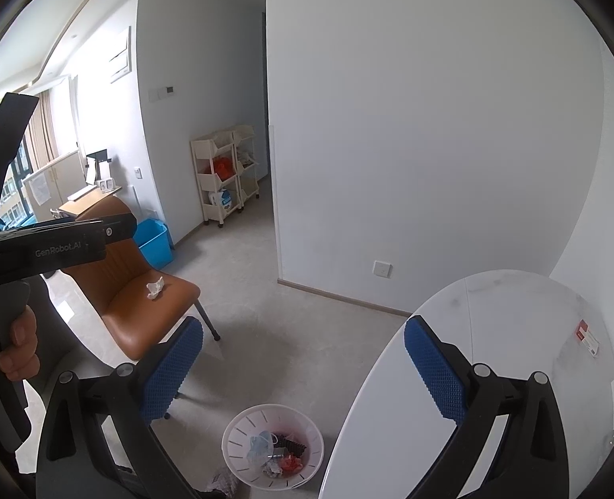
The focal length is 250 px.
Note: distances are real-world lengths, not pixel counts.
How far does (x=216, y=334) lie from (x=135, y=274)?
1.867 feet

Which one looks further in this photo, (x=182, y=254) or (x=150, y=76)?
(x=182, y=254)

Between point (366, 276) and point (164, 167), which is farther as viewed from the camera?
point (164, 167)

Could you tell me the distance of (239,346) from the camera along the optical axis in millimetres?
1273

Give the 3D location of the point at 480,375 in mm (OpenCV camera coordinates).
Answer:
(65, 46, 65)

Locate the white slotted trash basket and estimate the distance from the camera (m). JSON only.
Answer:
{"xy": [240, 433], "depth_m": 0.535}

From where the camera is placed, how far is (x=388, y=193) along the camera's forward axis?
105.0 centimetres

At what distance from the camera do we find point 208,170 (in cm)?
202.9

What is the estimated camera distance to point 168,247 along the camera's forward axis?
5.783 feet

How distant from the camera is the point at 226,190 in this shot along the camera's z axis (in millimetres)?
2208

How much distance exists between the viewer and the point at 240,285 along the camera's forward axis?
165.1cm

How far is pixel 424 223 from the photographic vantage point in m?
1.06

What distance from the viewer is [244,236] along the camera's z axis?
2.13 metres

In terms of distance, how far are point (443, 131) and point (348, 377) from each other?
123.0 centimetres

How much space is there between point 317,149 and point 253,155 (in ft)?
5.30

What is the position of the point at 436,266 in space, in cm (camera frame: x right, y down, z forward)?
(67.9, 8.6, 116.0)

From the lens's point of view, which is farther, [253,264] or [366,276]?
[253,264]

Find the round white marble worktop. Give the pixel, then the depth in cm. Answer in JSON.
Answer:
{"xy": [502, 326], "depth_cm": 46.8}

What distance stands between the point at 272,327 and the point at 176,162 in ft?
5.00
